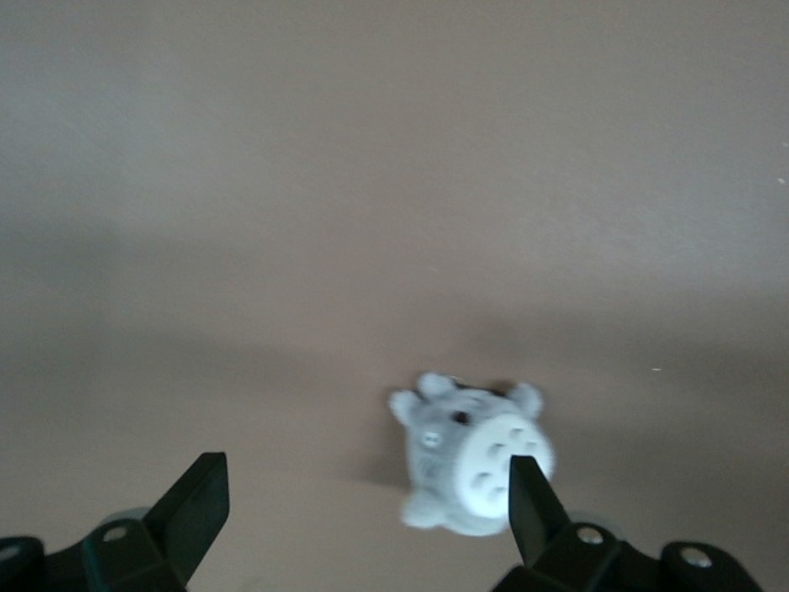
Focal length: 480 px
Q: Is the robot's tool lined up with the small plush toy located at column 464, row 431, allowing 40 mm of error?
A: No
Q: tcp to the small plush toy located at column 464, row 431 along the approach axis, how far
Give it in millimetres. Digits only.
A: 123
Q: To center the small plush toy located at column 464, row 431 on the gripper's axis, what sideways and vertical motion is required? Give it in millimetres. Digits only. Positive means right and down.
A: 50, 27
